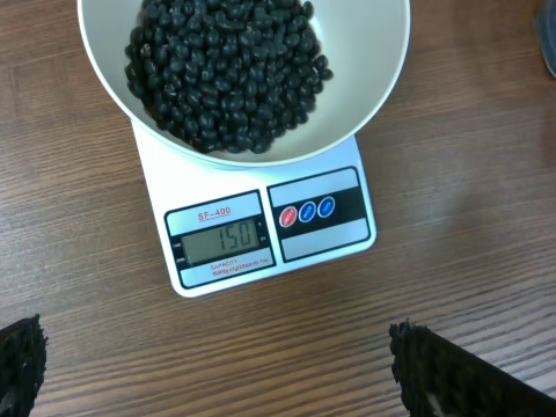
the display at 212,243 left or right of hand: left
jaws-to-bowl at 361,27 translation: right by 81 millimeters, then up by 72 millimeters, then forward by 181 millimeters
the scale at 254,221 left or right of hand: right
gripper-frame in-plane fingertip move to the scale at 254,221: right by 18 millimeters, then down by 51 millimeters
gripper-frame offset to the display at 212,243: left by 11 millimeters, then down by 63 millimeters, then forward by 152 millimeters
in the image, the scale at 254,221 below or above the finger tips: above
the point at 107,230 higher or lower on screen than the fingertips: higher
